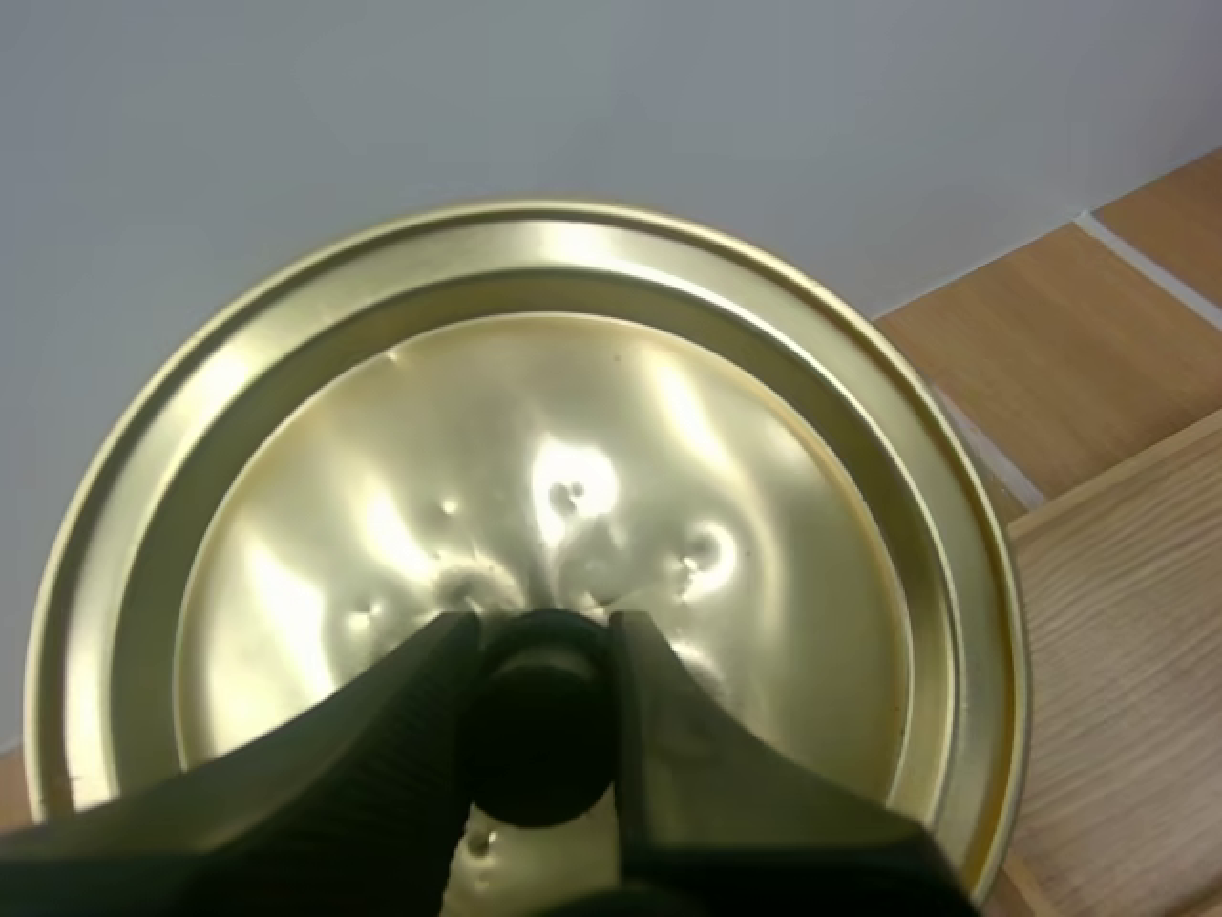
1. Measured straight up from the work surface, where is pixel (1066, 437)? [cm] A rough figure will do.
It's 0 cm up.
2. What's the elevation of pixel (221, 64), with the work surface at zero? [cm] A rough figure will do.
Its height is 26 cm.
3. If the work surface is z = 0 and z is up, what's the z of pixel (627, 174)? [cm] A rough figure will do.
It's 17 cm up.
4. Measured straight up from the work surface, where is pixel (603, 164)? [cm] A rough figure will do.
Its height is 18 cm.
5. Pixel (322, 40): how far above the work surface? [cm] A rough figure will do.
Its height is 26 cm.
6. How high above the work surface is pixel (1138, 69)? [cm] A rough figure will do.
Its height is 10 cm.
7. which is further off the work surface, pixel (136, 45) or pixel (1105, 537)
It's pixel (136, 45).
